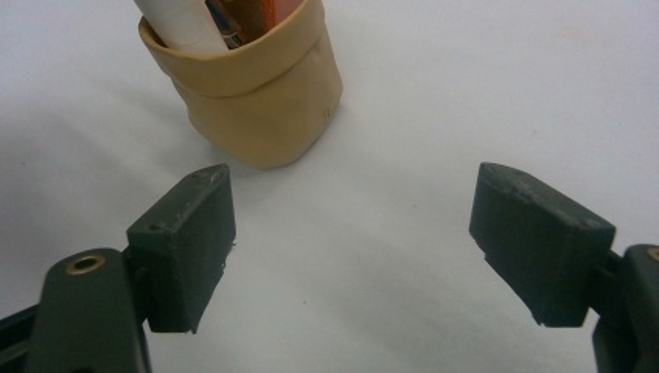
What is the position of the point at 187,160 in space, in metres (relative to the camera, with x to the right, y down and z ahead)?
(-0.082, -0.015, 0.196)

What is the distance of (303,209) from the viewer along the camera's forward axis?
0.564 ft

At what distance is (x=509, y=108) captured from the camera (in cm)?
19.5

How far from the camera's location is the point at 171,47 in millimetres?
139

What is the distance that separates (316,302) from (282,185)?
0.064 m

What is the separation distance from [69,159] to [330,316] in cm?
18.5

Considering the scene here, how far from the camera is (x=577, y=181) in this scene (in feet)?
0.545

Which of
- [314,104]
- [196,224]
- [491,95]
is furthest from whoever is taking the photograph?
[491,95]

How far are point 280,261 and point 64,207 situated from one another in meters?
0.129

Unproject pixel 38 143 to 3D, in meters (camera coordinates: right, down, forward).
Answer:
(-0.186, -0.027, 0.215)

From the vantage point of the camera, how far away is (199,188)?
8.5 centimetres

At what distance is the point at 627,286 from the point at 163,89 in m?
0.254

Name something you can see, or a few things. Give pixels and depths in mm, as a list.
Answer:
- cup [266, 101]: 146 mm

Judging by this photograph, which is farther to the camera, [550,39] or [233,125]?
[550,39]

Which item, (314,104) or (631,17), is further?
(631,17)

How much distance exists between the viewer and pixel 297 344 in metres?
0.138

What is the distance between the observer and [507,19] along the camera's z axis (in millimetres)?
238

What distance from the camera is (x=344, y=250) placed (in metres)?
0.158
